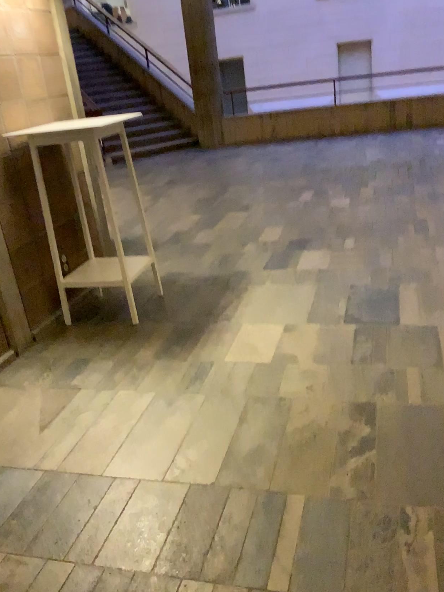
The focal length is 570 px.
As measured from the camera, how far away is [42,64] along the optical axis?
11.7 feet

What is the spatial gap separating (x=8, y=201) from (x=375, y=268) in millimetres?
2382

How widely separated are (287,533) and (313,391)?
0.84 metres

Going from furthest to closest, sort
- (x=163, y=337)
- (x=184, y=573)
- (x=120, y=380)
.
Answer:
(x=163, y=337)
(x=120, y=380)
(x=184, y=573)

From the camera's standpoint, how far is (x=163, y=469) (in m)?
2.19

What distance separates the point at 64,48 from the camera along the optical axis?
385 centimetres

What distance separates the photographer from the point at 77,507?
6.66 feet

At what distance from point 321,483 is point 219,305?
173cm

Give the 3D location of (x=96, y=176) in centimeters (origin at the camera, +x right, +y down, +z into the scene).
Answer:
(-75, -71, 342)

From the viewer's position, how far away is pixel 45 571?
5.87ft

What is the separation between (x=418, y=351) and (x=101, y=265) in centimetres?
213

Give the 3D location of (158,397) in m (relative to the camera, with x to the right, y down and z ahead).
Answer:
(-0.30, 0.48, 2.68)

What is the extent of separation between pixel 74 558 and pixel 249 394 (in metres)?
1.06

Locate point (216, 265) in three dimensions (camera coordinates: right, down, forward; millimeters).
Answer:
(-36, -225, 4221)

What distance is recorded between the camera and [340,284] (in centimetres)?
372

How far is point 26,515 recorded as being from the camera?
6.65ft

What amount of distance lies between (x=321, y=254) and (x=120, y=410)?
2.09m

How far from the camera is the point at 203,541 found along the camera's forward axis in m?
1.81

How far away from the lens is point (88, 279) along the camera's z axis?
3.75 metres

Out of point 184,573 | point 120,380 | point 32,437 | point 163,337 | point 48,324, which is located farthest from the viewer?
point 48,324

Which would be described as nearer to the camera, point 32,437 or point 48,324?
point 32,437

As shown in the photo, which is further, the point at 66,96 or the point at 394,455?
the point at 66,96

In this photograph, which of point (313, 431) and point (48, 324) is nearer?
point (313, 431)
